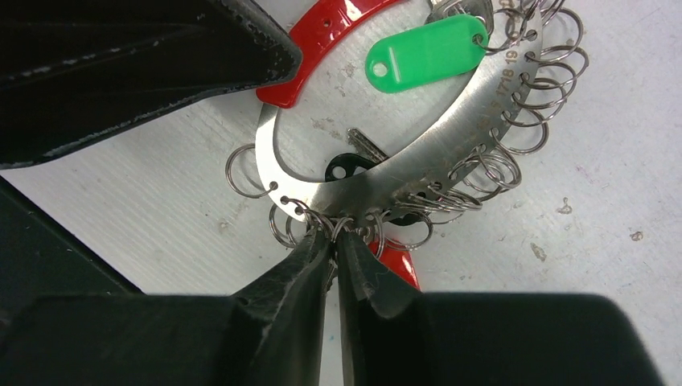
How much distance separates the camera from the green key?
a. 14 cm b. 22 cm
a
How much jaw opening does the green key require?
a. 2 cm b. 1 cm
a
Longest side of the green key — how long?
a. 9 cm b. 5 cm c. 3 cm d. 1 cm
b
